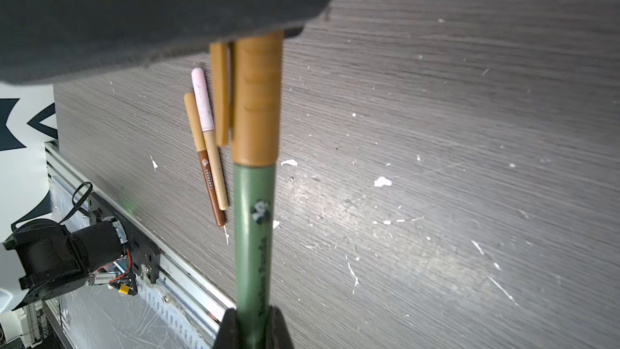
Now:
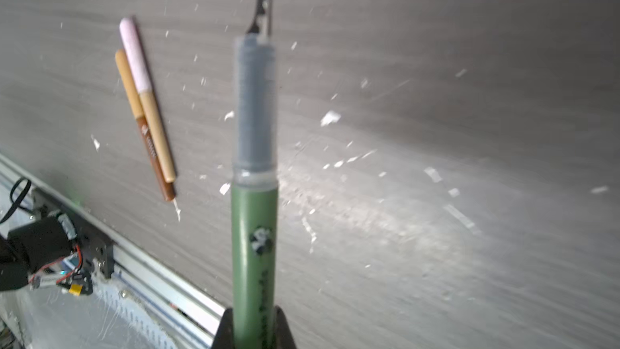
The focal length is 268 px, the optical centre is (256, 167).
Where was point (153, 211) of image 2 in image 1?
[203, 231]
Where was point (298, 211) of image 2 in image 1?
[344, 256]
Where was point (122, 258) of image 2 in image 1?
[167, 267]
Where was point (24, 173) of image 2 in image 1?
[83, 178]
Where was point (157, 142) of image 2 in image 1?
[215, 175]
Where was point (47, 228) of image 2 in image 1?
[104, 232]
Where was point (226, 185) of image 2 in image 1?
[276, 221]
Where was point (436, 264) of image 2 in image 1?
[474, 325]
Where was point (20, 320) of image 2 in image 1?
[60, 303]
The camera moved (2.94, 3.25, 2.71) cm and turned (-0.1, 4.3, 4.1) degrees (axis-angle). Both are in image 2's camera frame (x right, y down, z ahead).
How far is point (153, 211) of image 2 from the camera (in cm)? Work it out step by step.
Match in image 1: (203, 231)
Lens distortion: small
Corrected for the turn = (203, 231) rotated by (0.1, -4.3, -4.1) degrees = (187, 236)
Disparity in x = 187 - 153 = 34 px
Pixels from centre = 187 - 256 = -69 px
Depth = (focal length × move right - pixels from centre × move ahead) / disparity = (268 × 2.94 - (-69) × 2.71) / 34 = (787.92 - (-186.99)) / 34 = 974.91 / 34 = 28.7 cm
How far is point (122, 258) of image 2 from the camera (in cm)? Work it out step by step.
Match in image 1: (167, 267)
Lens distortion: small, but non-square pixels can throw off triangulation
Depth ≈ 35.4 cm
